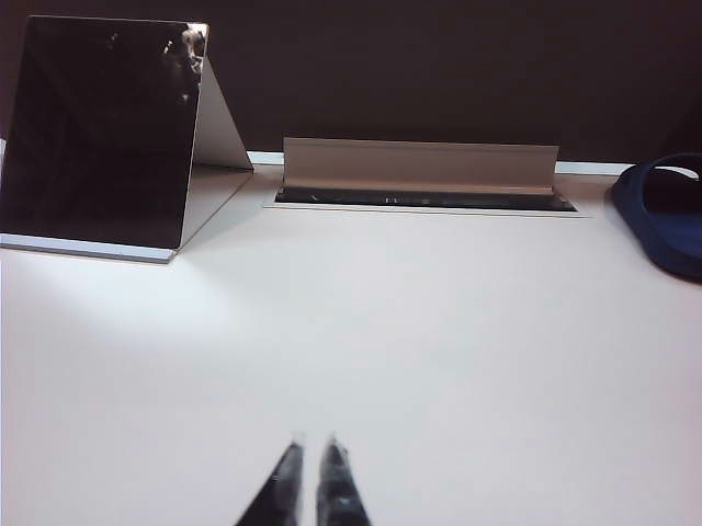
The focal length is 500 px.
- Can you tell me whether pixel 658,266 or pixel 35,359 is closer to the camera?
Options: pixel 658,266 | pixel 35,359
- pixel 35,359
- Determine the distance from pixel 120,379 to pixel 299,454.
Options: 14.0 inches | 5.3 inches | 8.6 inches
- 5.3 inches
- Looking at this photo, what's the depth of pixel 137,70?
Options: 11.7 inches | 19.7 inches
- 19.7 inches
- What's the distance to pixel 483,229 from the camera position?
Options: 11.6 inches | 6.2 inches | 21.9 inches | 3.3 inches
- 21.9 inches
- Which object has the greater depth, pixel 299,454 or pixel 633,189?
Options: pixel 299,454 | pixel 633,189
- pixel 633,189
- Need depth of pixel 120,379 from the camera.
Options: 8.2 inches | 13.0 inches
- 13.0 inches
